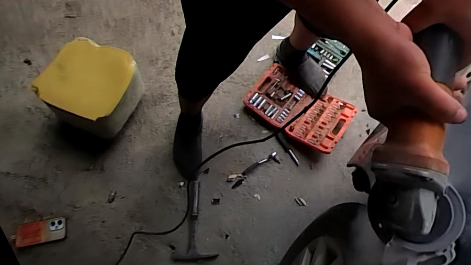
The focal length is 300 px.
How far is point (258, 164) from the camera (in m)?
1.167
